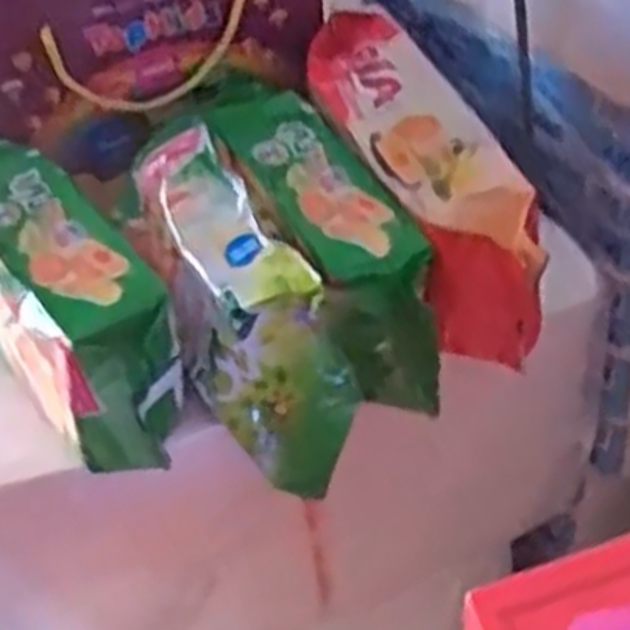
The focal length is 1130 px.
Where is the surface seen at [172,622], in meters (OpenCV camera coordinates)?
(-0.101, 0.222, 0.834)

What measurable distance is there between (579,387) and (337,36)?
0.317 meters

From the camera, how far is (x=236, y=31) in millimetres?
813

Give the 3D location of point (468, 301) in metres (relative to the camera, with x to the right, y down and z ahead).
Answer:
(0.097, -0.008, 0.710)

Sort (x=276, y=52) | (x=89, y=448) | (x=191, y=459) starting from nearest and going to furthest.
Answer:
1. (x=89, y=448)
2. (x=191, y=459)
3. (x=276, y=52)

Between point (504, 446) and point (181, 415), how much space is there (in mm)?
264

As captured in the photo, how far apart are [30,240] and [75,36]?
14.0 centimetres

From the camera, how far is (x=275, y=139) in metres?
0.745

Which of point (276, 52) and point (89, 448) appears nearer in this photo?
point (89, 448)

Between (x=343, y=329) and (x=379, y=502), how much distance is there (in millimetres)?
232

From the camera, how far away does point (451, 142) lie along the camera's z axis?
72.8 cm

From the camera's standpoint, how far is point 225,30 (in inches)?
31.91

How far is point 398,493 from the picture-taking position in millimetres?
850

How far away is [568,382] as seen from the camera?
32.72 inches

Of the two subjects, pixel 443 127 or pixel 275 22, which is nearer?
pixel 443 127

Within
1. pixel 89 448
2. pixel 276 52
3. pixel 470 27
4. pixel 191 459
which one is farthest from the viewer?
pixel 470 27

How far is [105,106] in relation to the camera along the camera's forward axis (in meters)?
0.800

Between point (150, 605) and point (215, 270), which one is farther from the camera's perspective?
point (150, 605)

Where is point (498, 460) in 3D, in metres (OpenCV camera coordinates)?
(0.142, 0.113, 0.864)

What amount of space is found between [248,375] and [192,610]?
225 millimetres

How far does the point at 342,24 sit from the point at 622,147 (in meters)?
0.244

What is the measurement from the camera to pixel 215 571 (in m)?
0.815

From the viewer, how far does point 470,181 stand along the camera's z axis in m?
0.702
